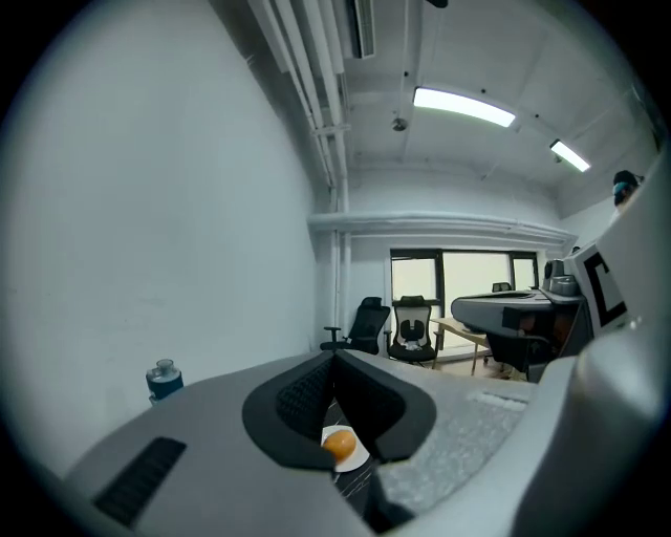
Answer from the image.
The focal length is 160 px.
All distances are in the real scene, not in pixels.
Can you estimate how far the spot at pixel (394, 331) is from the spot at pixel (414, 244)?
1.40 m.
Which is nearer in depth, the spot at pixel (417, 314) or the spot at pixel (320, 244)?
The spot at pixel (417, 314).
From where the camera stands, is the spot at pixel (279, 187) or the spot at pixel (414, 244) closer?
The spot at pixel (279, 187).
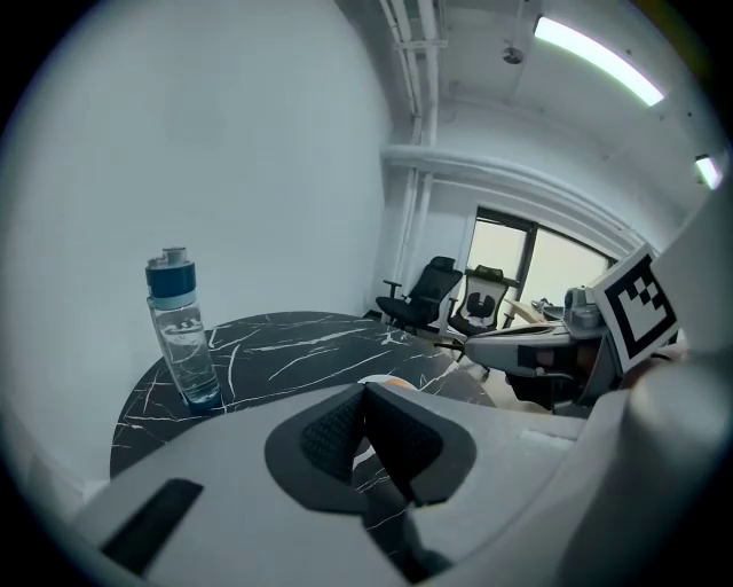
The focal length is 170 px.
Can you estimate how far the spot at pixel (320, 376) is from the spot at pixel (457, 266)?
2.14 m.
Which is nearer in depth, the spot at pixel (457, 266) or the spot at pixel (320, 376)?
The spot at pixel (320, 376).
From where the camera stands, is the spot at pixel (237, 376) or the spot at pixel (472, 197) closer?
The spot at pixel (237, 376).
